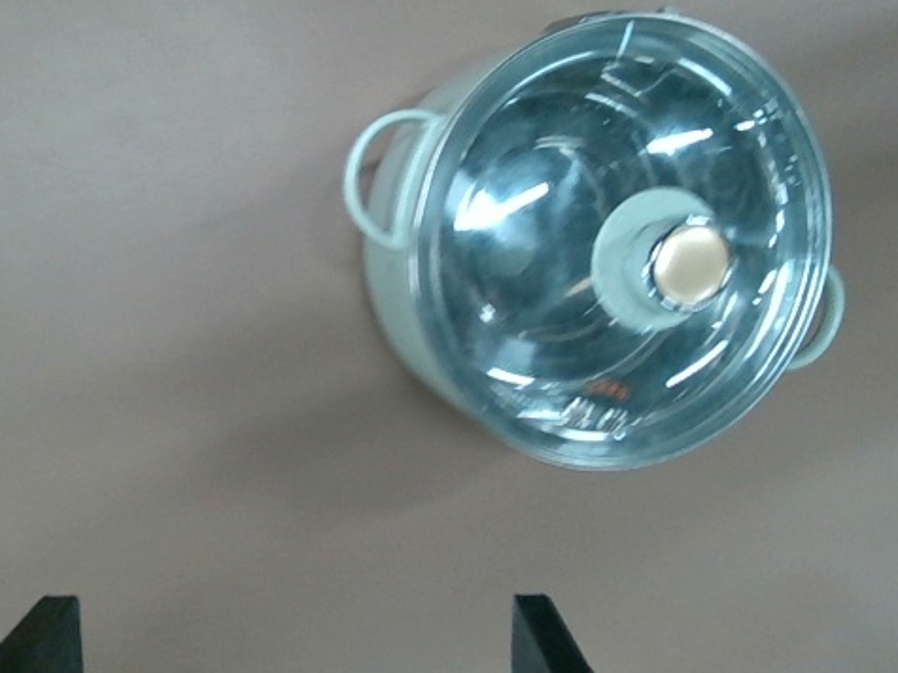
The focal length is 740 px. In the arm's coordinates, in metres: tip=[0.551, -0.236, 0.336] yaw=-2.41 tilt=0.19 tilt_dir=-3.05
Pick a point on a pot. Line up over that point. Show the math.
Pot: pixel (596, 155)
Going straight down, the gripper lands at: (250, 326)
Error right in the picture ≈ 0.204 m
Error up in the picture ≈ 0.108 m
Picture right, in the arm's axes = (cos(yaw), sin(yaw)) = (cos(-2.41), sin(-2.41)) = (-0.744, -0.668)
Picture up, in the arm's axes = (-sin(yaw), cos(yaw)) = (0.668, -0.744)
Move = error right × picture right + error up × picture up = 0.204 × (-0.744, -0.668) + 0.108 × (0.668, -0.744) = (-0.080, -0.217) m
Goal = tip + move = (0.551, -0.236) + (-0.080, -0.217) = (0.471, -0.453) m
Distance to move = √((-0.080)² + (-0.217)²) = 0.231 m
Lined up to begin with (within 0.02 m)? 0.231 ≥ 0.02, so no
